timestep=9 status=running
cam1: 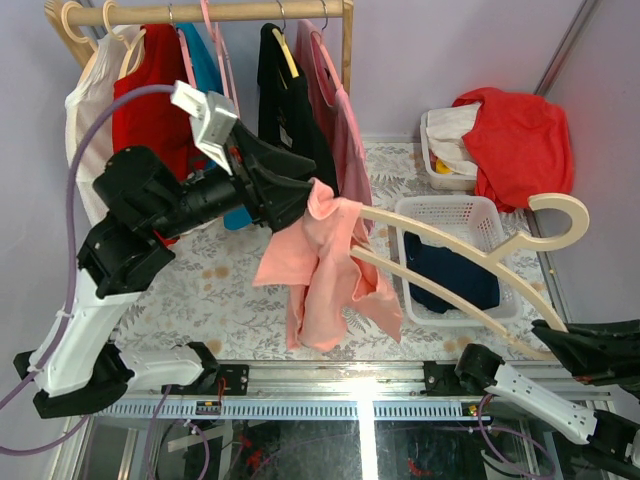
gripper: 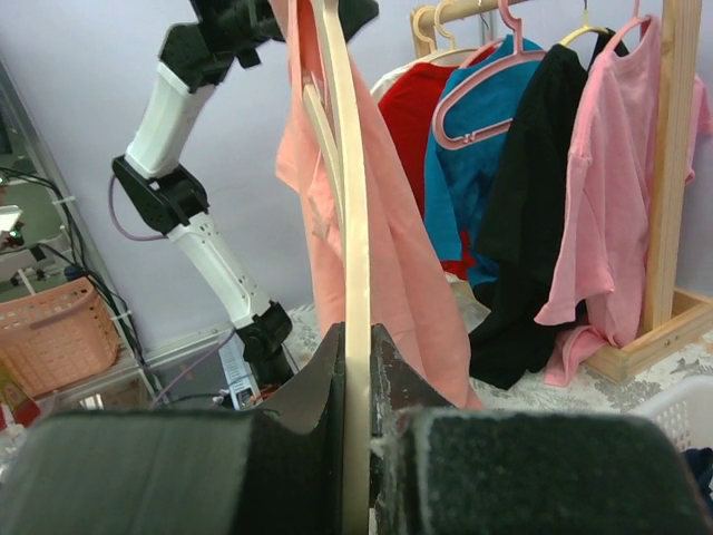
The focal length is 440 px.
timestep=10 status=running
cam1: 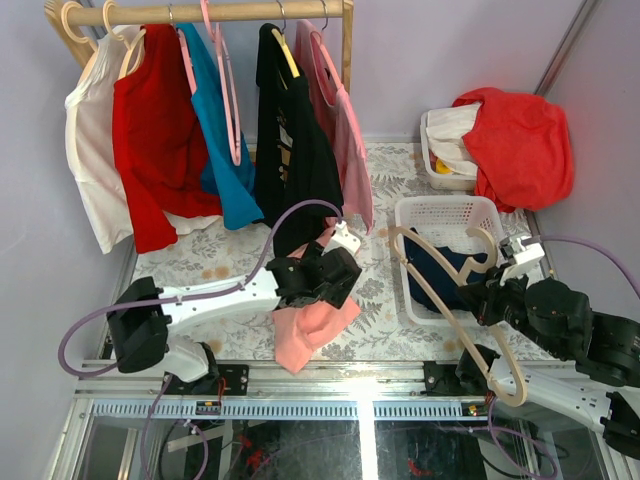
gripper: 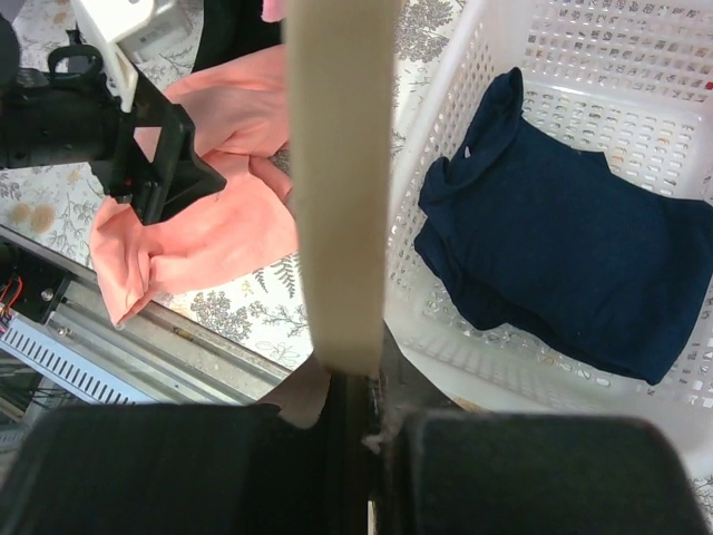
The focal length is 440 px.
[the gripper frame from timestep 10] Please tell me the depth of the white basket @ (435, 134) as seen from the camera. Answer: ~36.0 centimeters
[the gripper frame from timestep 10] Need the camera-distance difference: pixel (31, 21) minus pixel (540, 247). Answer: ~27.7 centimeters
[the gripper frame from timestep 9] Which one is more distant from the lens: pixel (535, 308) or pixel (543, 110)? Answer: pixel (535, 308)
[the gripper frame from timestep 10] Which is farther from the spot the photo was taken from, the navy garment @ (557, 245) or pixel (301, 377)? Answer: the navy garment @ (557, 245)
